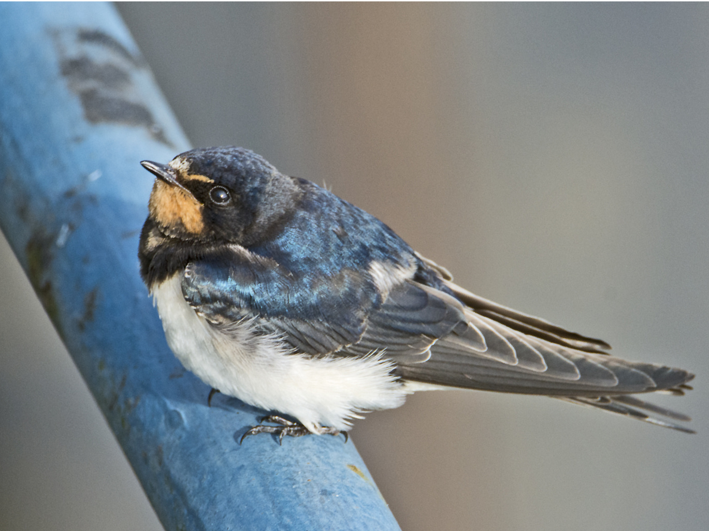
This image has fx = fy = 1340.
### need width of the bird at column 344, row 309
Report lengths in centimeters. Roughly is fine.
5 cm.

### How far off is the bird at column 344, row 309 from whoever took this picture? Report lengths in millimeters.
313 mm.

